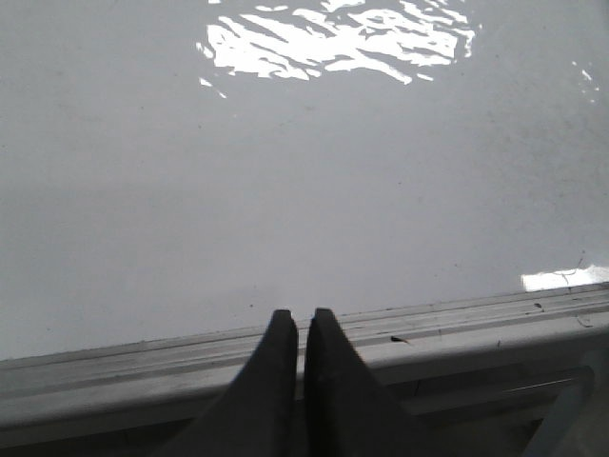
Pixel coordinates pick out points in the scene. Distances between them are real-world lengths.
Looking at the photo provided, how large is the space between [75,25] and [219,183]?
0.076m

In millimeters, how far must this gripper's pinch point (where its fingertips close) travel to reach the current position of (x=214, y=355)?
59

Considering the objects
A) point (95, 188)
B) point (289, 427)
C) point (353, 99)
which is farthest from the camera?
point (353, 99)

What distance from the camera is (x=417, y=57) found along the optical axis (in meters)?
0.195

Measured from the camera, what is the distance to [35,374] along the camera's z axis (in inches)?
5.96

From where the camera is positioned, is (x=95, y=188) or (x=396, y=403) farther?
(x=95, y=188)

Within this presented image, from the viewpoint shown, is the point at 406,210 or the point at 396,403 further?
the point at 406,210

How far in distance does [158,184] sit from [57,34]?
2.53 inches

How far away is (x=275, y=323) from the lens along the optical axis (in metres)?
0.102

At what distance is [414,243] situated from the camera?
184 mm

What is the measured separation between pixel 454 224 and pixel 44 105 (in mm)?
158

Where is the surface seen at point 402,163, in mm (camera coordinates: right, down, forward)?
(39, -18, 187)

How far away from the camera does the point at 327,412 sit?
7.6 cm

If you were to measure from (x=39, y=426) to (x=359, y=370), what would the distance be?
0.385 feet

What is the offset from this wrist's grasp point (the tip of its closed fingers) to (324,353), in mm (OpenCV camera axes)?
(4, -5, -26)

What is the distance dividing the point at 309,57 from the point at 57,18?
93mm

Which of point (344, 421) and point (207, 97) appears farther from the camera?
point (207, 97)

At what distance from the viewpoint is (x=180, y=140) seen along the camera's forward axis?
0.173 metres

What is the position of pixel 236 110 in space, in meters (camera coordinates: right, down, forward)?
(-0.026, -0.037, 0.178)

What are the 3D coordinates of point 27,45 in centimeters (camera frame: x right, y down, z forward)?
(-9.8, -5.8, 16.7)

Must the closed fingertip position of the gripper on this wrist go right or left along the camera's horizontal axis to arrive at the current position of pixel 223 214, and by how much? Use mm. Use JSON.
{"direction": "left", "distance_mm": 30}

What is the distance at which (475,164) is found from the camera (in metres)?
0.194

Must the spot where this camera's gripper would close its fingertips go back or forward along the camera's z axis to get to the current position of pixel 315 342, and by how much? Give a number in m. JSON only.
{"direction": "back", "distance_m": 0.020}

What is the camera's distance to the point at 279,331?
3.85 inches

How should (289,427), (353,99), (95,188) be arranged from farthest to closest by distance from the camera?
(353,99) → (95,188) → (289,427)

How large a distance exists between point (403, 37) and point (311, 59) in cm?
4.1

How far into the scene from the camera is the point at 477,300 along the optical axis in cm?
18.6
